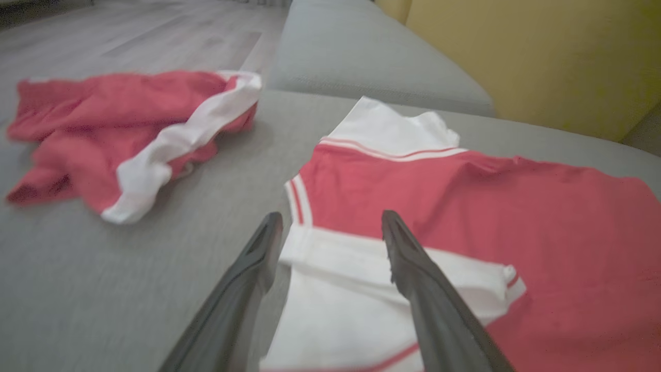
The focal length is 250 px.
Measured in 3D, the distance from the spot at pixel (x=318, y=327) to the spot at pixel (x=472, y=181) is 188 millimetres.
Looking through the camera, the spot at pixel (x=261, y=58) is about 1561 millimetres away.
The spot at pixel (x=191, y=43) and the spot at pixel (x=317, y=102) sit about 1740 millimetres from each other.
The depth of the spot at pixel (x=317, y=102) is 340 millimetres.
